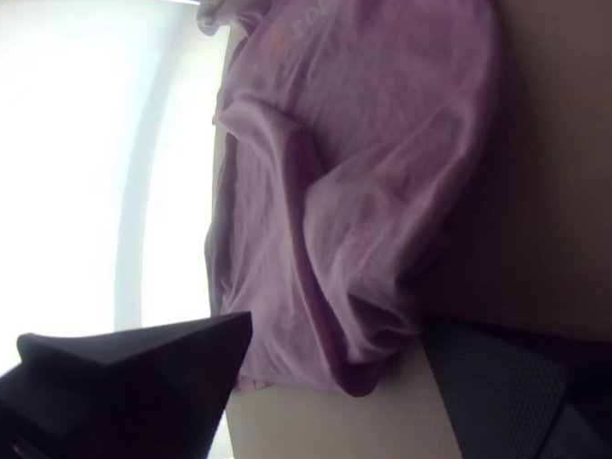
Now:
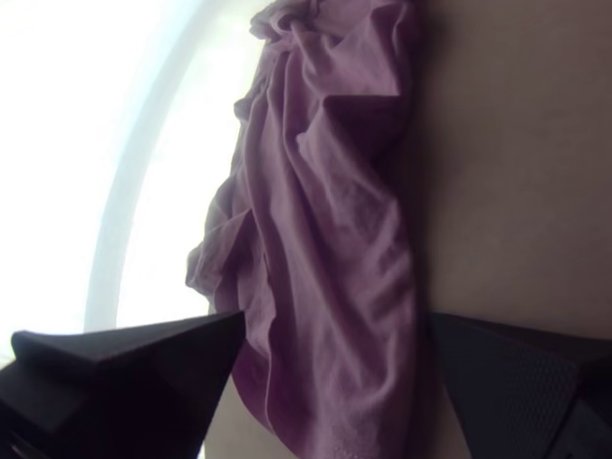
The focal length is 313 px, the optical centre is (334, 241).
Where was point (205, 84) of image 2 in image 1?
[184, 146]
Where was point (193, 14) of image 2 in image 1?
[157, 80]
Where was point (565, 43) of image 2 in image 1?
[396, 120]
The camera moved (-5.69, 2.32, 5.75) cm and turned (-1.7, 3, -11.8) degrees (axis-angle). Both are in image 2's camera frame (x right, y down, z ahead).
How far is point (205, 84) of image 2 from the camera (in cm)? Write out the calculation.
Match in image 1: (184, 146)
Lens distortion: too large to triangulate
Depth ~ 57.6 cm
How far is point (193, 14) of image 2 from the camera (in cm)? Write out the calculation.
Match in image 1: (157, 80)
Lens distortion: too large to triangulate
Depth ~ 57.5 cm
